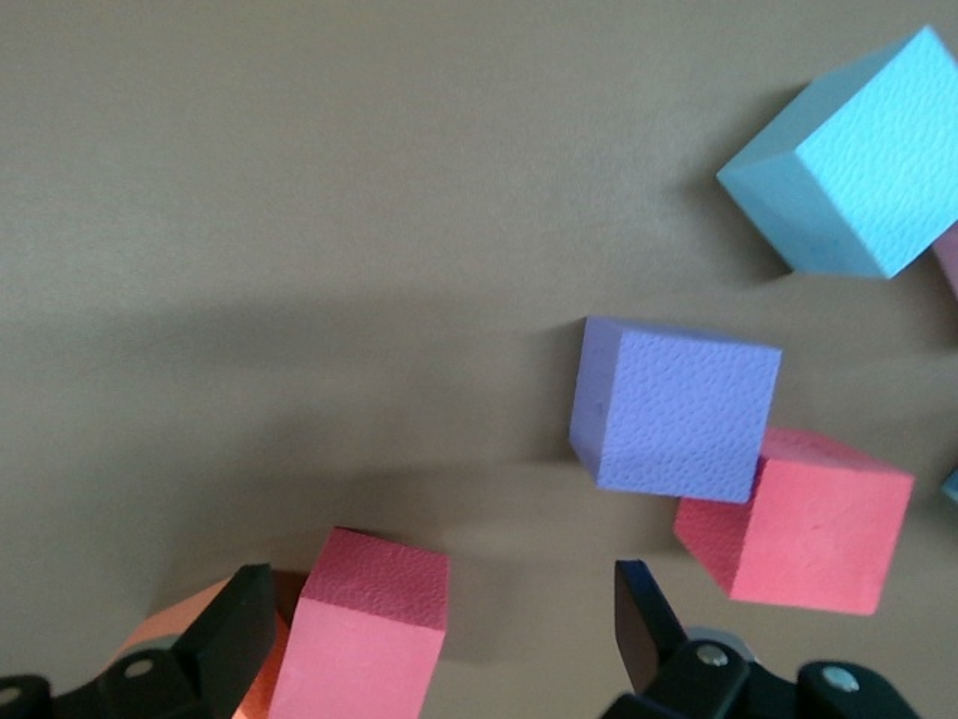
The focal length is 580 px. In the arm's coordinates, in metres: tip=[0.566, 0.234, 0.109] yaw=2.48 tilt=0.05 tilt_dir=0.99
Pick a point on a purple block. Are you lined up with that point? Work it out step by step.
Purple block: at (674, 408)
Where the gripper would land: (456, 450)
Error right in the picture ≈ 0.083 m
Error up in the picture ≈ 0.034 m
Picture right, in the arm's axes = (cos(yaw), sin(yaw)) = (cos(2.48), sin(2.48)) = (-0.789, 0.614)
Picture up, in the arm's axes = (-sin(yaw), cos(yaw)) = (-0.614, -0.789)
Move = error right · picture right + error up · picture up = 0.083 · (-0.789, 0.614) + 0.034 · (-0.614, -0.789) = (-0.086, 0.024) m
New position = tip + move = (0.566, 0.234) + (-0.086, 0.024) = (0.480, 0.258) m
Length of the move = √((-0.086)² + 0.024²) = 0.089 m
Lined up (within 0.02 m)? 0.089 ≥ 0.02, so no
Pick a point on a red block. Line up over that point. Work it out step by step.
Red block: at (367, 629)
Where the gripper would land: (456, 450)
Error right in the picture ≈ -0.034 m
Error up in the picture ≈ -0.054 m
Picture right, in the arm's axes = (cos(yaw), sin(yaw)) = (cos(2.48), sin(2.48)) = (-0.789, 0.614)
Picture up, in the arm's axes = (-sin(yaw), cos(yaw)) = (-0.614, -0.789)
Move = error right · picture right + error up · picture up = -0.034 · (-0.789, 0.614) + (-0.054) · (-0.614, -0.789) = (0.060, 0.022) m
New position = tip + move = (0.566, 0.234) + (0.060, 0.022) = (0.626, 0.256) m
Length of the move = √(0.060² + 0.022²) = 0.064 m
Already lined up (within 0.02 m)? 0.064 ≥ 0.02, so no
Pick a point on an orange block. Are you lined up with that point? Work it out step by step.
Orange block: at (178, 611)
Where the gripper would land: (456, 450)
Error right in the picture ≈ -0.133 m
Error up in the picture ≈ -0.075 m
Picture right, in the arm's axes = (cos(yaw), sin(yaw)) = (cos(2.48), sin(2.48)) = (-0.789, 0.614)
Picture up, in the arm's axes = (-sin(yaw), cos(yaw)) = (-0.614, -0.789)
Move = error right · picture right + error up · picture up = -0.133 · (-0.789, 0.614) + (-0.075) · (-0.614, -0.789) = (0.151, -0.022) m
New position = tip + move = (0.566, 0.234) + (0.151, -0.022) = (0.717, 0.212) m
Length of the move = √(0.151² + (-0.022)²) = 0.153 m
Lined up (within 0.02 m)? 0.153 ≥ 0.02, so no
